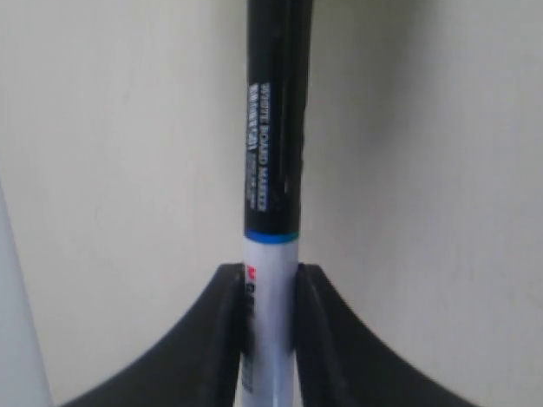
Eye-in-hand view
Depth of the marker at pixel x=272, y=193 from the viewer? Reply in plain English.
Along the camera's viewing axis, the marker at pixel x=272, y=193 is 9.2 centimetres out.
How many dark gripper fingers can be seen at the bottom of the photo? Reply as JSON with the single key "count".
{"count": 2}
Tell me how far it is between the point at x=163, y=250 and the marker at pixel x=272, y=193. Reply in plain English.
The segment joining the point at x=163, y=250 and the marker at pixel x=272, y=193 has a length of 12.6 centimetres.
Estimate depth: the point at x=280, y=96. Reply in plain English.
The camera sees the point at x=280, y=96 at a depth of 8.7 centimetres.
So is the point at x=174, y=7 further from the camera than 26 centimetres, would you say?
no
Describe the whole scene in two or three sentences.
A black and white pen-like object with a blue ring stands upright in the middle of the view, with printed lettering along its dark part. Two dark, blurry gripper fingers sit on either side of its lower part. Behind it is a plain, pale greyish surface with a soft shadow towards the top.
